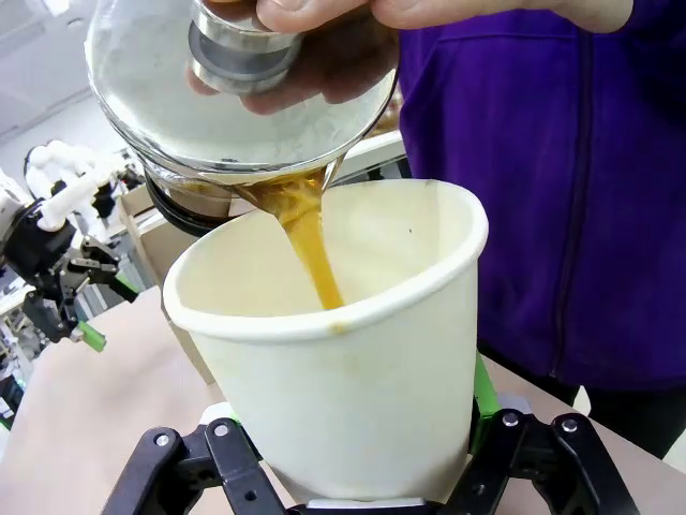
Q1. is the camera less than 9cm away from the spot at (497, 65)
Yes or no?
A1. no

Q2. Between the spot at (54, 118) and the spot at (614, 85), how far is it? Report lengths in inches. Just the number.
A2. 253.4

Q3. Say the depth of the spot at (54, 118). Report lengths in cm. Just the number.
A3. 435.2

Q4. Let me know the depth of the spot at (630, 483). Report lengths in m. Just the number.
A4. 0.172

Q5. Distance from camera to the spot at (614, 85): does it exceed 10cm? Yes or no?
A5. yes

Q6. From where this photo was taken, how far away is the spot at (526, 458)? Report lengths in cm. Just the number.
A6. 8.6

